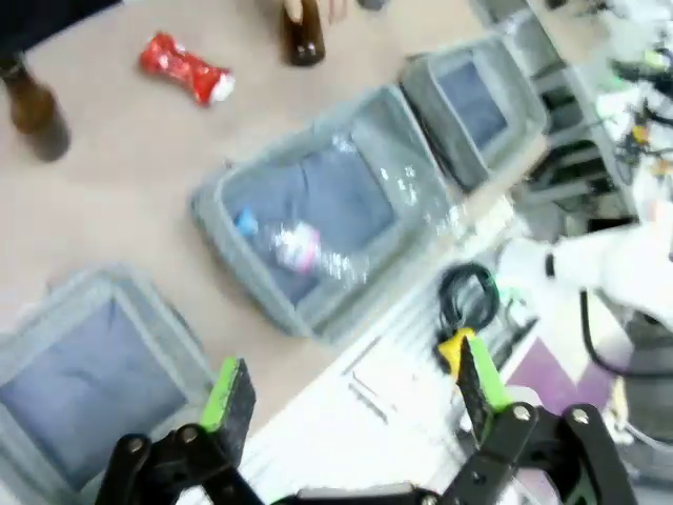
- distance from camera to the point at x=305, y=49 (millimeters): 466
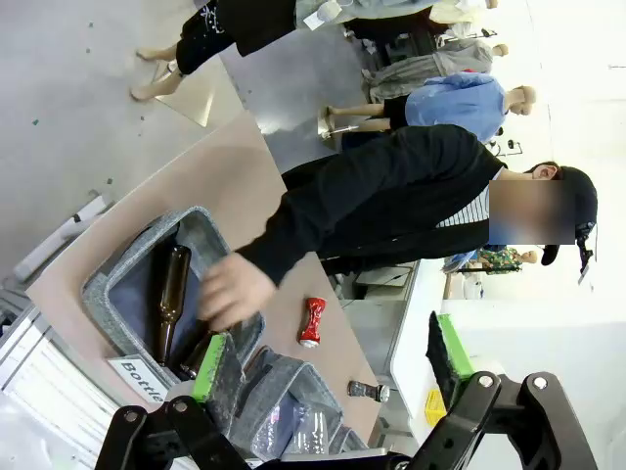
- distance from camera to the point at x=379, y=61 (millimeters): 3918
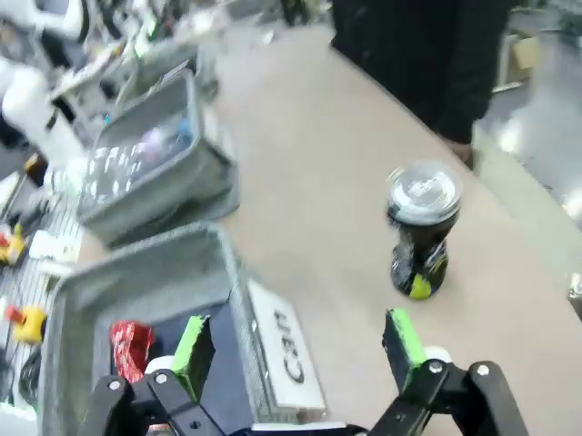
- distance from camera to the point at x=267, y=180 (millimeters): 467
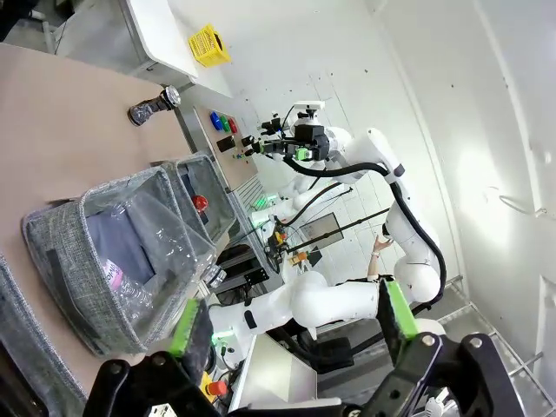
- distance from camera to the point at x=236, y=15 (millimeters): 2391
